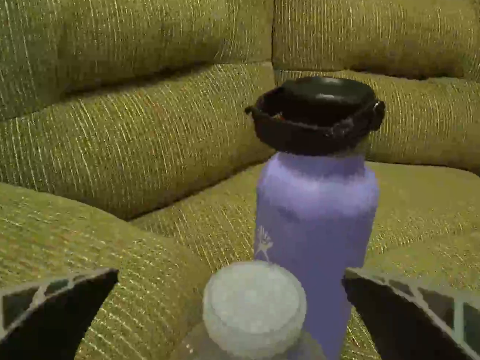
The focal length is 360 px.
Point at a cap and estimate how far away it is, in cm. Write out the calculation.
Position in the image: (255, 308)
Opposite edges: (203, 309), (306, 311)
Span in the image = √((306 − 203)² + (311 − 309)²) = 103 px
Physical span ≈ 2.7 cm
Depth = focal length × physical span ÷ span in the image = 360 × 2.7 ÷ 103 = 9.4 cm
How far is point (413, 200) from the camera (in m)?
0.66
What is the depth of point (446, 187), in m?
0.73
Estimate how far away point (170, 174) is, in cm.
60.0
